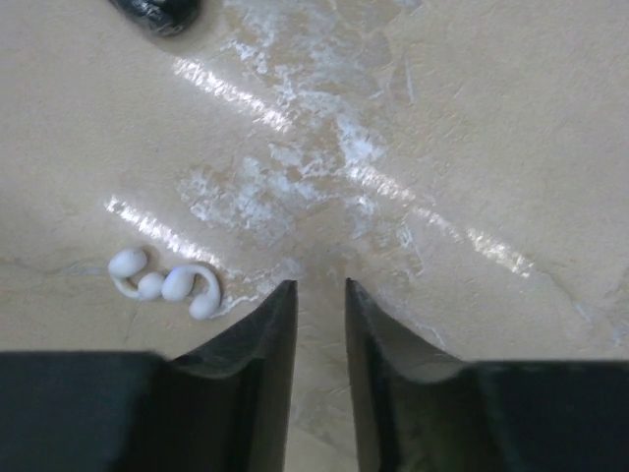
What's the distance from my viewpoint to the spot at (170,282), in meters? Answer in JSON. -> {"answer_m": 0.179}
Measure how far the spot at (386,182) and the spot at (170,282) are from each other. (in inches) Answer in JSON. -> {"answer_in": 4.4}
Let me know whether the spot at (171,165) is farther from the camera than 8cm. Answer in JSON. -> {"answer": true}
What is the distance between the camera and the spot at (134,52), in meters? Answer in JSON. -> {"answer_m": 0.185}
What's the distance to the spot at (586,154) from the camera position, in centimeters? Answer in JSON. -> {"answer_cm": 17.6}
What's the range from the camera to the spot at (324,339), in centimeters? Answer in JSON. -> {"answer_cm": 18.8}
